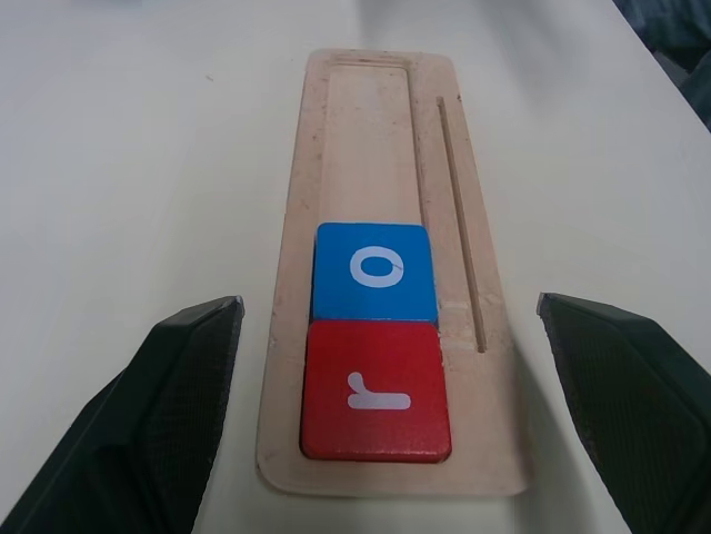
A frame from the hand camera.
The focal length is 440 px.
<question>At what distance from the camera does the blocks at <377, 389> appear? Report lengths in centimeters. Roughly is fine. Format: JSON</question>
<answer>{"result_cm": 10}</answer>
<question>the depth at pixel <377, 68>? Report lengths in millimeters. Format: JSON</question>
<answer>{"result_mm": 205}</answer>
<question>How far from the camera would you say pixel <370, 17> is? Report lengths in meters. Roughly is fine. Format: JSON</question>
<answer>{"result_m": 0.24}</answer>
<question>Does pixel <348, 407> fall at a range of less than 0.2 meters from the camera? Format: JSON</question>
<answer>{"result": true}</answer>
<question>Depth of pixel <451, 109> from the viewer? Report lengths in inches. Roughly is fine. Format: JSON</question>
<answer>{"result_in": 7}</answer>
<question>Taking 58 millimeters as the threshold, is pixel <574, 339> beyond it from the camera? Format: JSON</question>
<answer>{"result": true}</answer>
